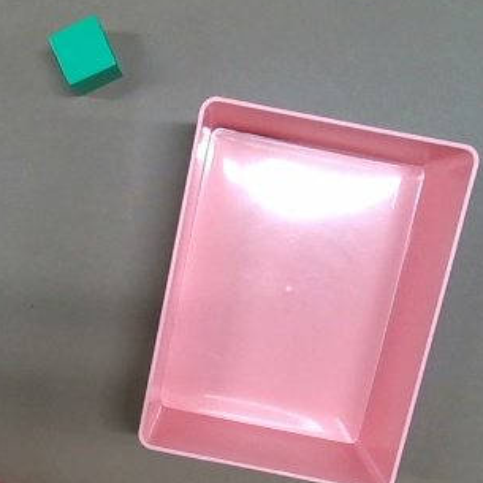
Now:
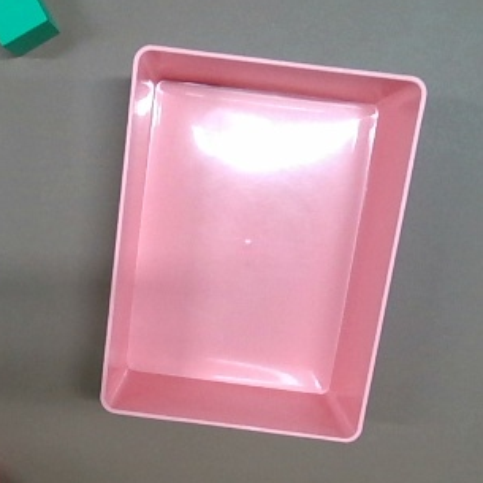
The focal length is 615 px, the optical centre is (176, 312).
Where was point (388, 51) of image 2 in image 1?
[438, 117]
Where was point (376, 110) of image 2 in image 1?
[422, 171]
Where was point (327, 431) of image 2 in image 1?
[357, 481]
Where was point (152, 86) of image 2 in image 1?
[208, 133]
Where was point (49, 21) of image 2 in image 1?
[117, 65]
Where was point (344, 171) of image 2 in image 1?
[388, 228]
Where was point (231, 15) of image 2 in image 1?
[290, 71]
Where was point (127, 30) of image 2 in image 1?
[188, 79]
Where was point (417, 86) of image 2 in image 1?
[470, 154]
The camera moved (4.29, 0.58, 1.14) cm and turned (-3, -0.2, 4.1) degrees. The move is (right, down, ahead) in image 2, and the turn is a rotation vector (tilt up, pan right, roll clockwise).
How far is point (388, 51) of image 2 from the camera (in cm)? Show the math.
In image 1: (438, 117)
Lens distortion: small
Corrected for the turn = (438, 117) rotated by (3, 0.2, -4.1) degrees = (429, 62)
Disparity in x = 429 - 388 = 41 px
Pixels from centre = 429 - 176 = 253 px
Depth = (focal length · move right - pixels from centre · move ahead) / disparity = (615 · 4.29 - 253 · 1.14) / 41 = (2638.35 - 288.42) / 41 = 2349.93 / 41 = 57.3 cm
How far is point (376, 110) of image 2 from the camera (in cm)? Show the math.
In image 1: (422, 171)
Lens distortion: small
Corrected for the turn = (422, 171) rotated by (3, 0.2, -4.1) degrees = (416, 119)
Disparity in x = 416 - 376 = 40 px
Pixels from centre = 416 - 176 = 240 px
Depth = (focal length · move right - pixels from centre · move ahead) / disparity = (615 · 4.29 - 240 · 1.14) / 40 = (2638.35 - 273.6) / 40 = 2364.75 / 40 = 59.1 cm
